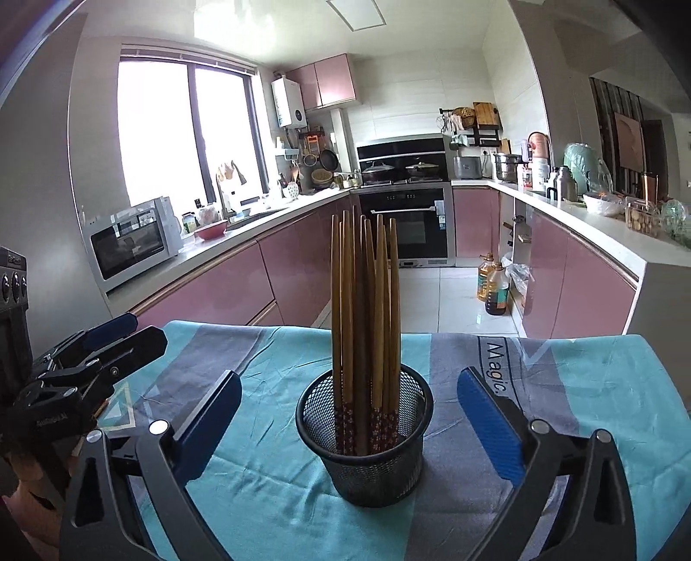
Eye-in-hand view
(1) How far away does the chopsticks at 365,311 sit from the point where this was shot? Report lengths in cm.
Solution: 18.9 centimetres
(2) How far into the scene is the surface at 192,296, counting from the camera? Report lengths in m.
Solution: 0.777 metres
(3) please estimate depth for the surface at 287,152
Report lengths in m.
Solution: 2.100 metres
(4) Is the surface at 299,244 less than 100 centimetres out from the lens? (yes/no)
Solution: No
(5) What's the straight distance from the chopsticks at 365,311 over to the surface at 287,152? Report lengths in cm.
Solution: 239.6 centimetres
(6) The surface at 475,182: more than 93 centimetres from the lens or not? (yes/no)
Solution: Yes
